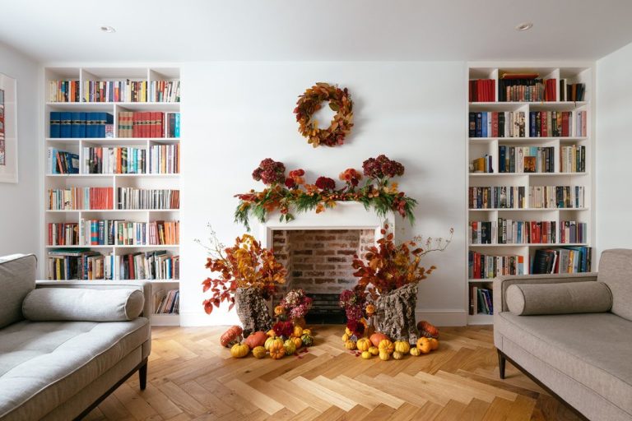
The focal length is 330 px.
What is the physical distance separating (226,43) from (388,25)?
1303 millimetres

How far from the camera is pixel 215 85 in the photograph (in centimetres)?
306

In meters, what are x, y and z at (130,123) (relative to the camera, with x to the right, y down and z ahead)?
(-1.76, -0.82, 3.10)

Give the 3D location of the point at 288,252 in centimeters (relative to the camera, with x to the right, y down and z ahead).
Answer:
(-27, 40, 317)

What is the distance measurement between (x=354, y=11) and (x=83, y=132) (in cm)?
266

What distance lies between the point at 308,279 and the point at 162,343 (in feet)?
4.72

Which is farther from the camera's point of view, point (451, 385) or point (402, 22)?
point (402, 22)

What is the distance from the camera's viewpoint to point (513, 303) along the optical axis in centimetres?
195

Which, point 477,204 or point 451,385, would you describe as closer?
point 451,385

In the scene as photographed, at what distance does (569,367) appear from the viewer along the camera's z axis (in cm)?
147

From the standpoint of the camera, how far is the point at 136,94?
10.1ft

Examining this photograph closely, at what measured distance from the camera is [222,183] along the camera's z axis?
10.1 feet

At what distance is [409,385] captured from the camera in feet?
6.67

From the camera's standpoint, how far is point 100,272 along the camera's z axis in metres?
3.05

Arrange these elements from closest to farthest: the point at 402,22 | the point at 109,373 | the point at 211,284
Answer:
the point at 109,373 → the point at 402,22 → the point at 211,284

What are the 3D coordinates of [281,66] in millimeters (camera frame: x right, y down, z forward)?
(-317, -1342, 3047)

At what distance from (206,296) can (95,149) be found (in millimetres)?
1744

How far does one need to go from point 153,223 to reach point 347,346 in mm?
2079

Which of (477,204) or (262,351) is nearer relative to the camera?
(262,351)

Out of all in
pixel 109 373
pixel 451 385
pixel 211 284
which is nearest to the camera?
pixel 109 373

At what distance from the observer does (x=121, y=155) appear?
3084 mm

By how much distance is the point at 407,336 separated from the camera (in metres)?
2.57

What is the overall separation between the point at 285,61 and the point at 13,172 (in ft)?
8.27
